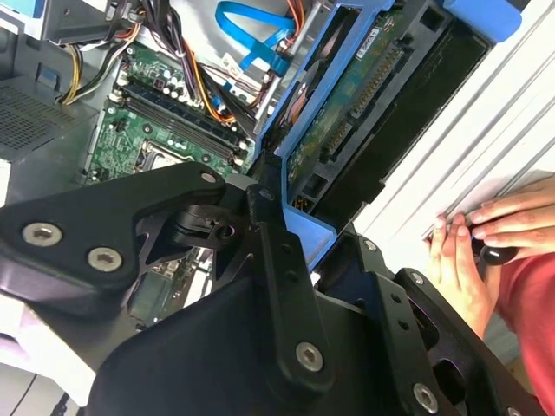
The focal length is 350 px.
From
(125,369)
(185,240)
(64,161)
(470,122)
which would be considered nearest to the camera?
(125,369)

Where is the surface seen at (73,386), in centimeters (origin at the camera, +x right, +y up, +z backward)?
(-3.7, -3.3, -6.2)

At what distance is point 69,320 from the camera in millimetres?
64

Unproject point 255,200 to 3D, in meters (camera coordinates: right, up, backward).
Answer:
(-0.007, 0.002, -0.113)

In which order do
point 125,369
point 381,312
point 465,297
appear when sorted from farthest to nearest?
point 465,297
point 381,312
point 125,369

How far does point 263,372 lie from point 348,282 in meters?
0.058

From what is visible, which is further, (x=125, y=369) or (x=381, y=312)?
(x=381, y=312)

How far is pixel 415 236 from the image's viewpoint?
19.19 inches

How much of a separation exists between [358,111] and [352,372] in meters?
0.076

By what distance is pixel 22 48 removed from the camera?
14.58 inches

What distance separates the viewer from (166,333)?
0.211 feet

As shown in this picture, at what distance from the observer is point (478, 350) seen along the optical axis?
94mm

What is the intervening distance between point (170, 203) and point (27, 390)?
162.8 centimetres

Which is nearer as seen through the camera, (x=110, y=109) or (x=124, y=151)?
(x=110, y=109)

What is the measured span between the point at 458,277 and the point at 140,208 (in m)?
0.469

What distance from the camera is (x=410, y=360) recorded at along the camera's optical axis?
0.254ft

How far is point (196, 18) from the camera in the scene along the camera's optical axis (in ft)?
1.174

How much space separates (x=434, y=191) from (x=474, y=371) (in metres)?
0.397

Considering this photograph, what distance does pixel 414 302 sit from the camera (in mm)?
112

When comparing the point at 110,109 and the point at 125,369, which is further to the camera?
the point at 110,109

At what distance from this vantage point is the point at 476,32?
0.293 ft

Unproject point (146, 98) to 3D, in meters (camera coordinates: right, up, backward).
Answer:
(-0.142, 0.117, -0.375)

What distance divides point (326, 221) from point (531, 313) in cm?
65.2
